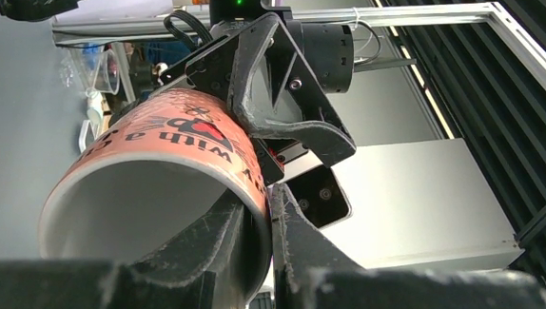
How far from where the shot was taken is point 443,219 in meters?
3.459

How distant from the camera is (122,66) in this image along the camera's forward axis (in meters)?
1.318

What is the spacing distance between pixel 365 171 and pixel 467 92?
4.071 feet

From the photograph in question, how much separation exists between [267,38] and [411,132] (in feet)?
12.784

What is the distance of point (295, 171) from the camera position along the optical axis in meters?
0.299

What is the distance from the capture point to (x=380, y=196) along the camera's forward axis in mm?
3508

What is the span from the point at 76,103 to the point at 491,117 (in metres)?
3.577

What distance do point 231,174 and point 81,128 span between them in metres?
0.858

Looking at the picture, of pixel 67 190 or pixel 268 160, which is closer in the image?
pixel 67 190

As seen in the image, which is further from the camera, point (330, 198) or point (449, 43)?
point (449, 43)

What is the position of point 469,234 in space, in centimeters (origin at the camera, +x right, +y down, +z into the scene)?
(163.6, 66.3, 341.7)

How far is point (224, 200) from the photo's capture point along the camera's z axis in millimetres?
118

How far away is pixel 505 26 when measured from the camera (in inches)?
33.59

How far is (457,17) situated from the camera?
0.881 meters

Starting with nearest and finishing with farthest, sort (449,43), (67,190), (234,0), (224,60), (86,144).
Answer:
(67,190)
(224,60)
(234,0)
(86,144)
(449,43)

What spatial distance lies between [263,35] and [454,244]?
11.779 ft

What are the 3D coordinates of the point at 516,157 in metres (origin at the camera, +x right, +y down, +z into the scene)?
(2.073, 0.023, 3.456)

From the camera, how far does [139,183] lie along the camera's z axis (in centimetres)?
16.7

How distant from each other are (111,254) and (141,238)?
0.042 feet

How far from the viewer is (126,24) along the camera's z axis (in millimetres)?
827

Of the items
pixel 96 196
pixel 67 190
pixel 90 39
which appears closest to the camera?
pixel 67 190

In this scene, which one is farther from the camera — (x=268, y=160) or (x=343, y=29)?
(x=343, y=29)

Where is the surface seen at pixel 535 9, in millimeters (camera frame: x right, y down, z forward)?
(2085, -1157, 3186)
